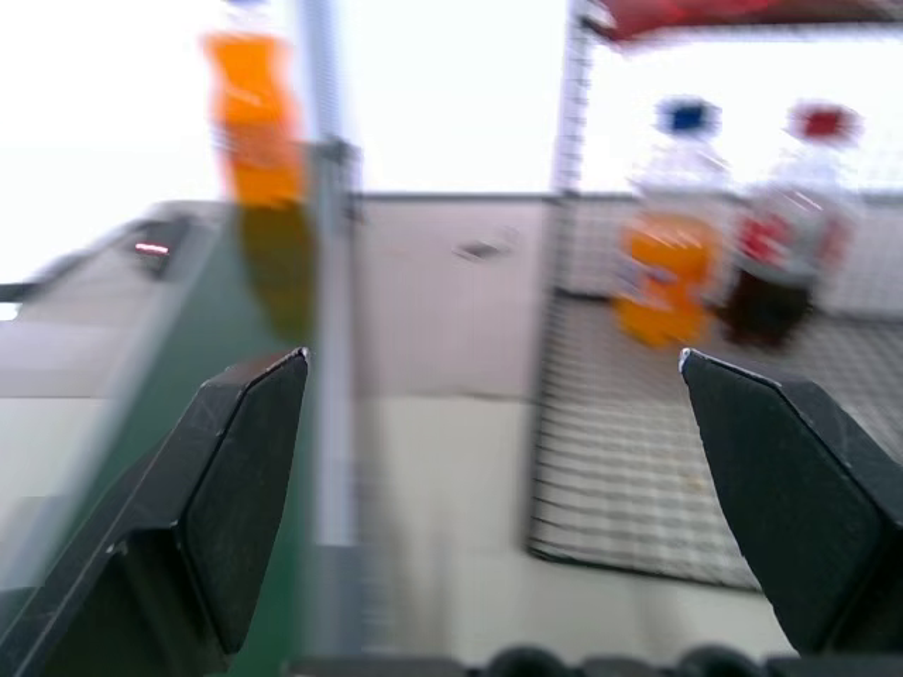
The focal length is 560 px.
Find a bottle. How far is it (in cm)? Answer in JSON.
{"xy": [669, 243], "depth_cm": 34.8}
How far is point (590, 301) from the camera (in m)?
0.440
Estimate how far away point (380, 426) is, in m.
0.327
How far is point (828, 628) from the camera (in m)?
0.066
